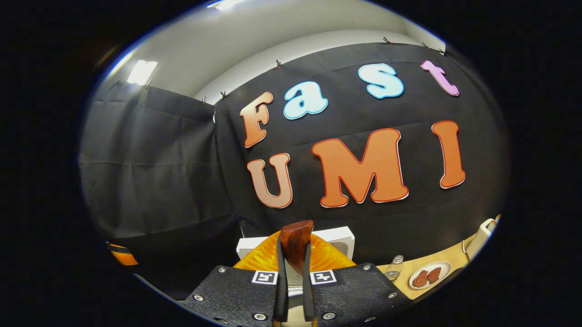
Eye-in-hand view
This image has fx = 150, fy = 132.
**Question:** How much distance separates the camera from the spoon handle at pixel (296, 238)?
**Answer:** Approx. 0.106 m.

**Question:** Give the depth of the spot at (405, 180) relative to the camera.
**Answer:** Approx. 0.412 m.

**Question:** Could you tell me how far apart the cooker lid at pixel (341, 236) and the spot at (404, 180) really are?
**Answer:** Approx. 0.385 m.

